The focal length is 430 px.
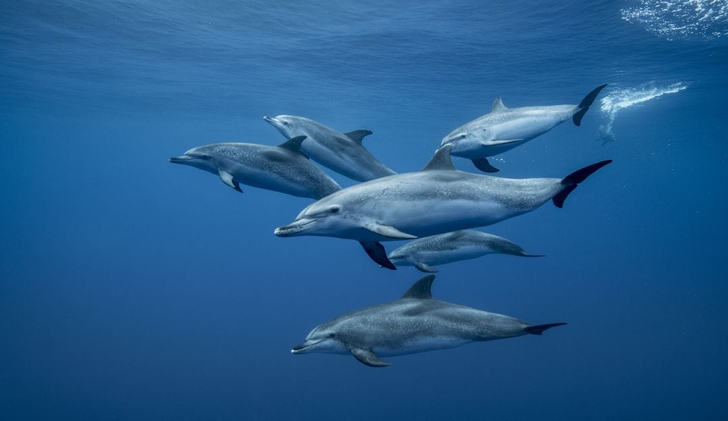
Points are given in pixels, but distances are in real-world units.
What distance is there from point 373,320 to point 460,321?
1.13 metres

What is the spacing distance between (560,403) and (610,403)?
4.77 ft

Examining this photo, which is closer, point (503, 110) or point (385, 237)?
point (385, 237)

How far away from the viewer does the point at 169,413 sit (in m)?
13.6

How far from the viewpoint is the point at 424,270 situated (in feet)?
23.4

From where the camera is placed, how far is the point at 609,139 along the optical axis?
1168 inches

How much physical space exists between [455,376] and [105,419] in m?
11.5

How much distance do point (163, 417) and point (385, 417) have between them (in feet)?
23.1

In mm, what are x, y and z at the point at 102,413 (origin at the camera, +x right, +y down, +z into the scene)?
(-8349, 6474, 13625)

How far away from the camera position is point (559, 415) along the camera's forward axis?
516 inches

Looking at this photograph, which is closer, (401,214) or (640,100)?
(401,214)

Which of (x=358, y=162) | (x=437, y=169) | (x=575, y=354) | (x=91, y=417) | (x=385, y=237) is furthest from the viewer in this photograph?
(x=575, y=354)

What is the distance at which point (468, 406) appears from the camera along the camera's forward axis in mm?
13711

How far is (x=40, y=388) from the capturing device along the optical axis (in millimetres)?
14766

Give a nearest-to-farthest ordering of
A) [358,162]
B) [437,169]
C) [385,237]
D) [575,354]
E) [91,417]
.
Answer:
[385,237] → [437,169] → [358,162] → [91,417] → [575,354]

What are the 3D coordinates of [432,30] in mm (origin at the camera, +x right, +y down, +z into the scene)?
(2701, -7118, 16828)

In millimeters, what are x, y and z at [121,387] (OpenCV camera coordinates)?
(-8585, 6268, 15102)

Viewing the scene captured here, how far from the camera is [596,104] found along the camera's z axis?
94.5 feet

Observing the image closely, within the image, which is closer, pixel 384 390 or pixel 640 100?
pixel 384 390

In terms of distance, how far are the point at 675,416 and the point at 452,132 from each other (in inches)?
495

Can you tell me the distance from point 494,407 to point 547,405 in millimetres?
1699

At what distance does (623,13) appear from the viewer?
50.3 ft

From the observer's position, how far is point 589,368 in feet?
50.5
